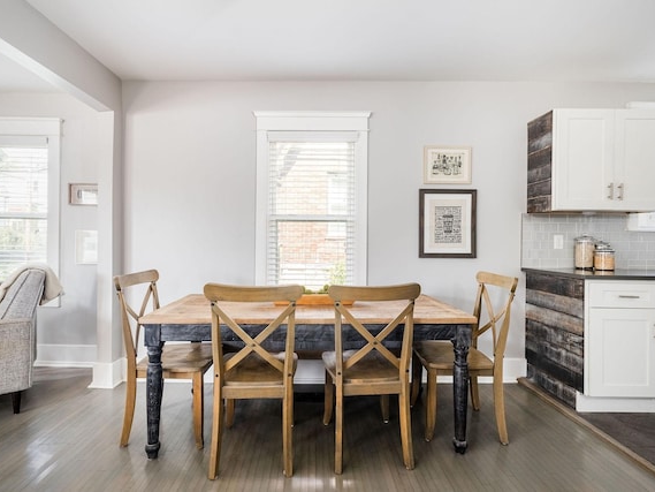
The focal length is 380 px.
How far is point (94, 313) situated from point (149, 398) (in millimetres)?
2000

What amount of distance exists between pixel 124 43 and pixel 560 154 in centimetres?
340

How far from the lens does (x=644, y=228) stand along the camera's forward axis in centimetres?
342

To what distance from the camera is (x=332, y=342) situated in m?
2.27

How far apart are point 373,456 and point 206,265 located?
206cm

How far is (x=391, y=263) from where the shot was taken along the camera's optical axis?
3.38m

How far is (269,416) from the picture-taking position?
268cm

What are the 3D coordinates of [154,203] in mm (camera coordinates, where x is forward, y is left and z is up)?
(3354, 1548, 381)

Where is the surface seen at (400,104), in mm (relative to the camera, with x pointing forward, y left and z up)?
(3392, -639, 1254)

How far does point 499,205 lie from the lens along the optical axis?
340 centimetres

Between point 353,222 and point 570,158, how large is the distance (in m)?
1.77

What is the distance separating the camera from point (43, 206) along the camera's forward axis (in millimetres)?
3601

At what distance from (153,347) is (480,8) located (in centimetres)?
278

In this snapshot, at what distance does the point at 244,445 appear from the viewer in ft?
7.49

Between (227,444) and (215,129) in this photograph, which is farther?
(215,129)

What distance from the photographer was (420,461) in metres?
2.14

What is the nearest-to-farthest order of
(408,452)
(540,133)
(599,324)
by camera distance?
1. (408,452)
2. (599,324)
3. (540,133)

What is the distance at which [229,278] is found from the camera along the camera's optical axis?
3364 millimetres

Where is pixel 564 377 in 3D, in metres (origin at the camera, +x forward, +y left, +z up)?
(2.91, -1.77, -0.98)

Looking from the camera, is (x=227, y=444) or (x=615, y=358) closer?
(x=227, y=444)

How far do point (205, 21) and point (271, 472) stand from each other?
276 cm

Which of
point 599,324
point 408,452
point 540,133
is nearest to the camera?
point 408,452

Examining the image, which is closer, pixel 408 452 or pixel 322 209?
pixel 408 452
